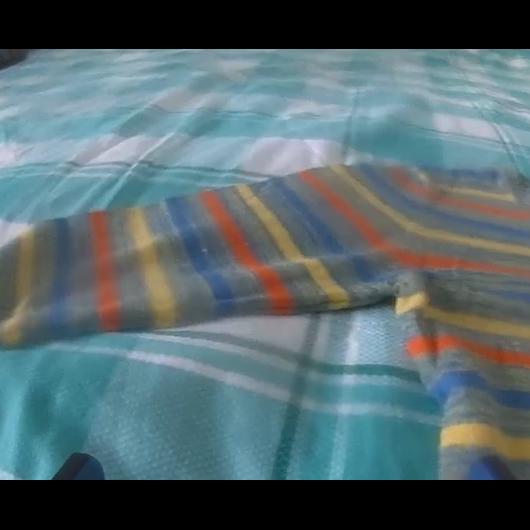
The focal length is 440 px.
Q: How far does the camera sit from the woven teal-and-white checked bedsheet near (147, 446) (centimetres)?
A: Around 15.2 centimeters.
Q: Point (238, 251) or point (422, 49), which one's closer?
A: That would be point (238, 251).
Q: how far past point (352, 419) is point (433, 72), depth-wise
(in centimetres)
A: Roughly 67.4 centimeters.
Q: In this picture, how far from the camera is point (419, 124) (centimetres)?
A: Depth: 44.9 centimeters.
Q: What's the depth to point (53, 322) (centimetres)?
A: Point (53, 322) sits about 20.6 centimeters away.
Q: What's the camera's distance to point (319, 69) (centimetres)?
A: Its depth is about 74.4 centimeters.
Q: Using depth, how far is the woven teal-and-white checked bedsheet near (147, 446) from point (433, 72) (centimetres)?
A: It's about 94.0 centimeters.
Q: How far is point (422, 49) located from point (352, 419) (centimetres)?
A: Roughly 115.7 centimeters in a straight line.
